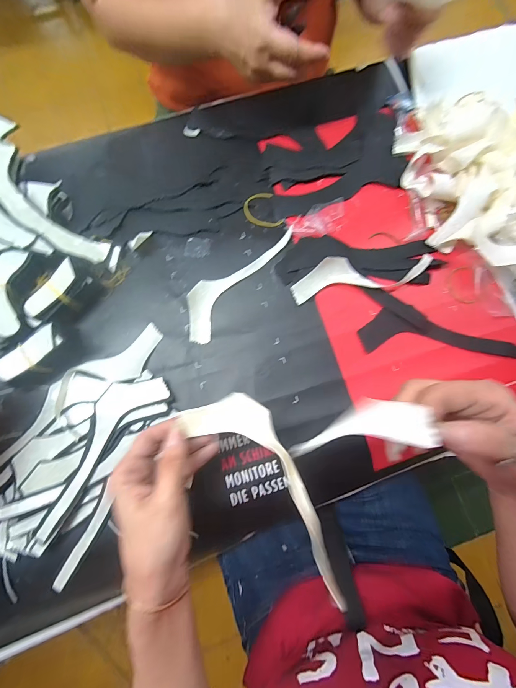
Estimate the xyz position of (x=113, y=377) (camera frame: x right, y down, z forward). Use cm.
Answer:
(-15.9, 3.6, 32.0)

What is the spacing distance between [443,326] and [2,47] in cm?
209.1

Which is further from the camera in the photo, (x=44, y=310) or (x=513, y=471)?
(x=44, y=310)

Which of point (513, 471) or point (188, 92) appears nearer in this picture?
point (513, 471)

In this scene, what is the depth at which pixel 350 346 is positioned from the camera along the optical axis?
34.4 centimetres

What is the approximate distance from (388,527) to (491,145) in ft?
1.668

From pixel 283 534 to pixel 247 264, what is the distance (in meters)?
0.369

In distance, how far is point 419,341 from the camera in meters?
0.346

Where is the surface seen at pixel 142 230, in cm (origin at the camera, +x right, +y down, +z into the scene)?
(-14.5, -14.2, 36.5)

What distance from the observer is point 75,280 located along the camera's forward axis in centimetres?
32.3

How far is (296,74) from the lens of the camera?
0.331m

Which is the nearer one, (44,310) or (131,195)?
(44,310)

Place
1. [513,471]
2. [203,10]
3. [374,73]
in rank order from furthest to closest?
1. [374,73]
2. [203,10]
3. [513,471]

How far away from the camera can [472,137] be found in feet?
1.176

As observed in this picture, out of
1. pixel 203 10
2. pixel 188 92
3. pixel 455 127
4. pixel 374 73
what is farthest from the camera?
pixel 188 92

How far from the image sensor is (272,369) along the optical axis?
0.338 metres

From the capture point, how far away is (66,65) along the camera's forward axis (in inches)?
56.84

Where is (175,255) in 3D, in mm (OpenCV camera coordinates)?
(-103, -111, 365)

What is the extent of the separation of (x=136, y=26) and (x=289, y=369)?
466 mm

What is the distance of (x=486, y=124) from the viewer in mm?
347

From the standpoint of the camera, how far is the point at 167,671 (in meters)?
0.230

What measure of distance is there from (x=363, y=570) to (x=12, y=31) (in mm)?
2243

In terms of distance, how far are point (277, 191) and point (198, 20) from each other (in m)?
0.194
